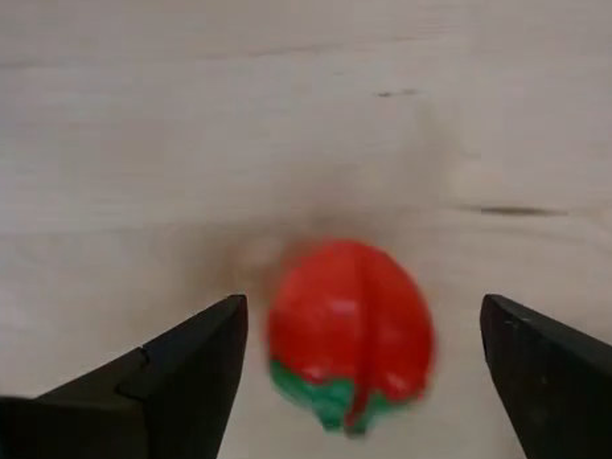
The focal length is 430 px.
**Depth estimate for the spot at <16, 128>, please.
[A] 44.4 centimetres
[B] 84.7 centimetres
[C] 12.2 centimetres
[D] 23.2 centimetres**
C

**how far between the spot at <533, 62> and the spot at <473, 233>
[A] 5.4 centimetres
[B] 12.2 centimetres
[C] 18.4 centimetres
[D] 8.1 centimetres**
A

**Checking: how far is the spot at <213, 371> from my camera right now?
[A] 12.6 centimetres
[B] 7.9 centimetres
[C] 20.2 centimetres
[D] 32.2 centimetres**
B

